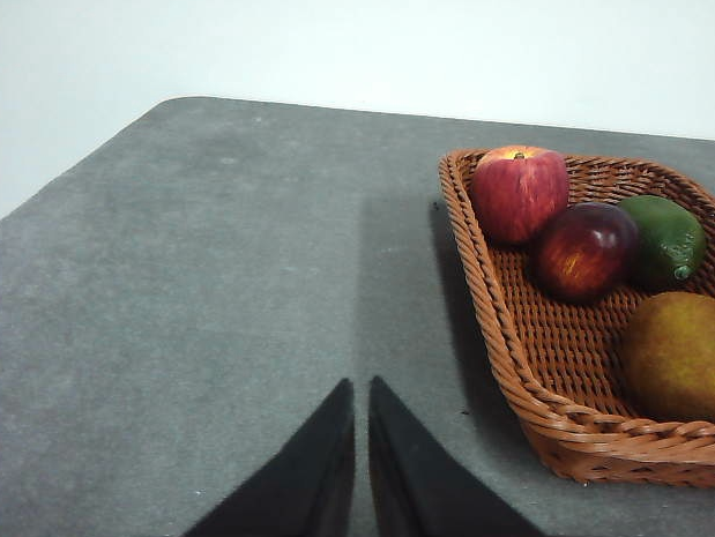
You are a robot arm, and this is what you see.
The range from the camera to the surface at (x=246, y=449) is 25 cm.
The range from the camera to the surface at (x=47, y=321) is 31 cm.
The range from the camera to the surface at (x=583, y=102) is 70 cm.
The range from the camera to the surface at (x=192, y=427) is 26 cm.
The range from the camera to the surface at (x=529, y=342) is 31 cm.
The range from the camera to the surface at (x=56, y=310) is 32 cm.
